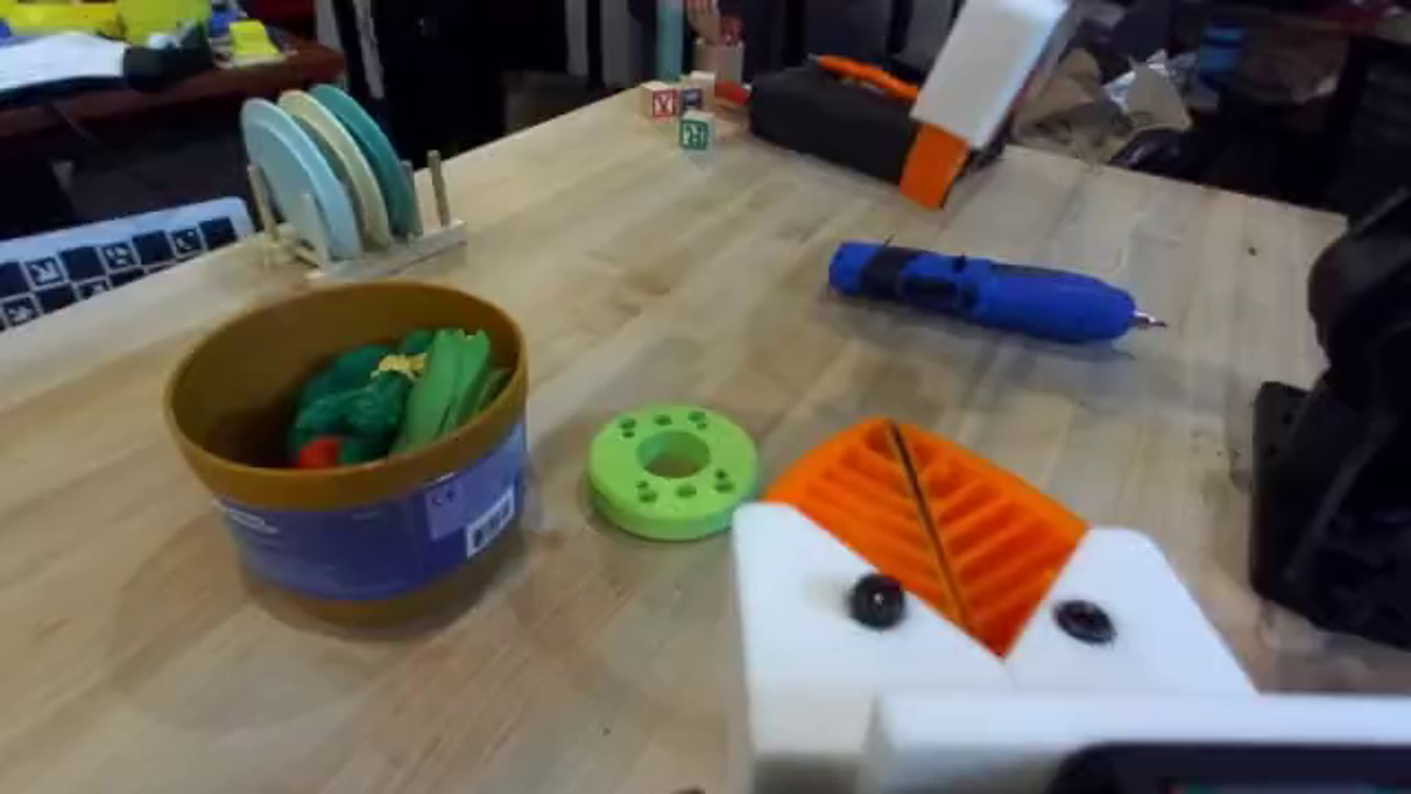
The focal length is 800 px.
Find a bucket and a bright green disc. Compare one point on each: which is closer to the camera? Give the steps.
Bucket: pixel (369, 537), depth ≈ 29.6 cm
Bright green disc: pixel (673, 459), depth ≈ 42.8 cm
Comparison: 29.6 < 42.8
Closer: bucket
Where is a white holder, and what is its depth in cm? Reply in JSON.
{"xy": [287, 245], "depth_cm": 59.6}
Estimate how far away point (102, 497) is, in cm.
39.7
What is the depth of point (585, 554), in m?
0.382
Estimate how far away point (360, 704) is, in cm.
31.4
